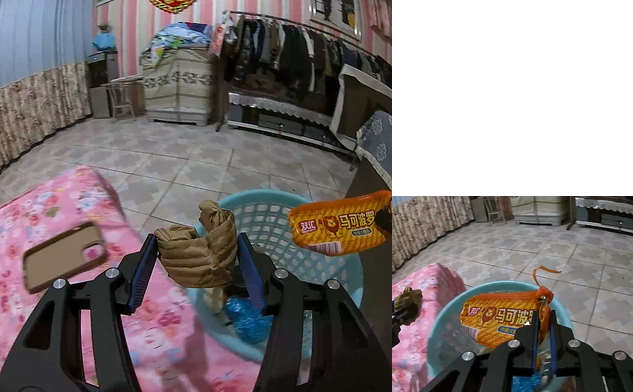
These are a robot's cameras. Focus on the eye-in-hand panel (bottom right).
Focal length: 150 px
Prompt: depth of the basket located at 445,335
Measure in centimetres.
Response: About 27 centimetres

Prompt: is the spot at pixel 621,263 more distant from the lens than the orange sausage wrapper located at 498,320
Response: Yes

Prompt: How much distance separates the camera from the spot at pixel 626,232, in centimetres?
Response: About 132 centimetres

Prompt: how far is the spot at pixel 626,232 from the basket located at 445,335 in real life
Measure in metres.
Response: About 2.00 metres

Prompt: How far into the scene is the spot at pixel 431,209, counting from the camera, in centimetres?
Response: About 209 centimetres

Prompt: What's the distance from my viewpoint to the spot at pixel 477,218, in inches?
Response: About 106 inches

